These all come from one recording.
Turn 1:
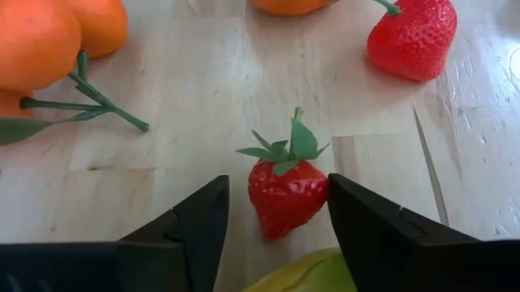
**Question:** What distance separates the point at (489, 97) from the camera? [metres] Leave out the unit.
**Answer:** 0.137

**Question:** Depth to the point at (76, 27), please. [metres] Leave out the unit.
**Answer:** 0.107

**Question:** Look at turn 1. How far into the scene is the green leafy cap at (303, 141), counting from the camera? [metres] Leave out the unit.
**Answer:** 0.108

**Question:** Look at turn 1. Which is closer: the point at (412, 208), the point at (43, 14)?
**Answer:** point at (43, 14)

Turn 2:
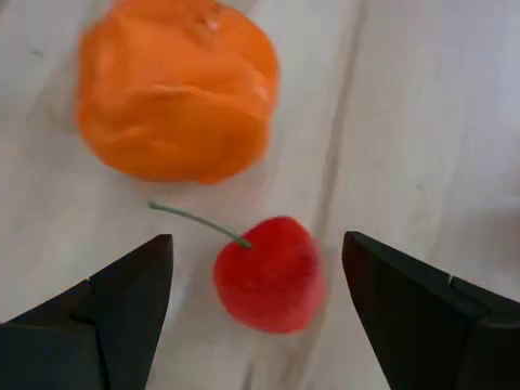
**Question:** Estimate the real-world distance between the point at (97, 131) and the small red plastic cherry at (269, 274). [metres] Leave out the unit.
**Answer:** 0.071

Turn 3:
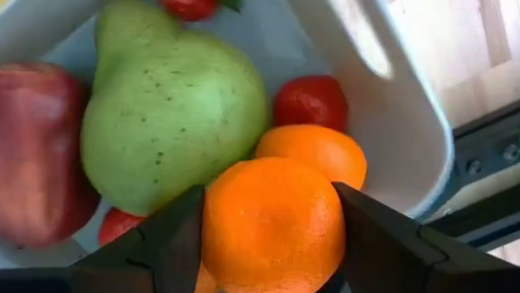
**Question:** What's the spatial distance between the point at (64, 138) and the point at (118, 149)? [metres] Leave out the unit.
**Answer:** 0.032

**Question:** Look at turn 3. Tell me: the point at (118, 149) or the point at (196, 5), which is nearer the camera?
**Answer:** point at (118, 149)

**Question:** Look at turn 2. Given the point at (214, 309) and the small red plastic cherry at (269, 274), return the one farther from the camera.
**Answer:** point at (214, 309)

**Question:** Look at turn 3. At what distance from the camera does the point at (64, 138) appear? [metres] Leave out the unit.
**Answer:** 0.118

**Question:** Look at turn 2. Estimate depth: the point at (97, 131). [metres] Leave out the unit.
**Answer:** 0.109

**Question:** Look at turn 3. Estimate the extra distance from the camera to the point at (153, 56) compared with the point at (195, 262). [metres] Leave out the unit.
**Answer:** 0.023

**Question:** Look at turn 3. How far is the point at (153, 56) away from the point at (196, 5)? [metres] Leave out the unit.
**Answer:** 0.043

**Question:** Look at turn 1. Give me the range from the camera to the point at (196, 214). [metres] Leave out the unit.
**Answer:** 0.071

